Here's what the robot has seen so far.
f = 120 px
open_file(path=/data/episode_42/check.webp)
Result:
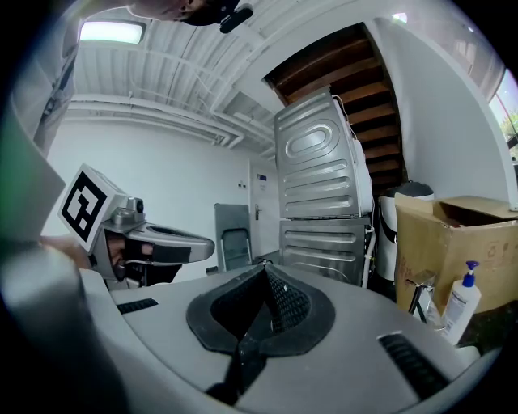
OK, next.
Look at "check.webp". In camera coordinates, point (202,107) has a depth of 1.5 metres.
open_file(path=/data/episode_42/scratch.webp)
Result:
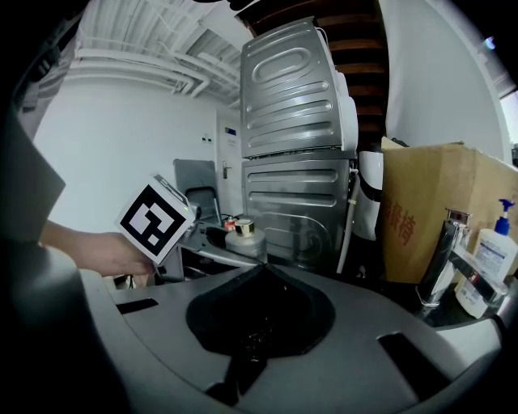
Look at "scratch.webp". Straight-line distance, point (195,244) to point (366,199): 1.1 metres.
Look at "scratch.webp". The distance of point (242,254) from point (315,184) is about 0.4 metres.
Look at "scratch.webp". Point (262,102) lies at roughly 0.5 metres from the camera.
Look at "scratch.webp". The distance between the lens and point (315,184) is 0.4 metres.
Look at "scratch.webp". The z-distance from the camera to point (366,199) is 0.8 metres.
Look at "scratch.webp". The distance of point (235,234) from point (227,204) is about 2.2 metres.
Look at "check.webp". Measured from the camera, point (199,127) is 1.5 metres away.
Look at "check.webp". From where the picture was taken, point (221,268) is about 1.7 metres away.
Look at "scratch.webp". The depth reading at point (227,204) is 2.3 metres.
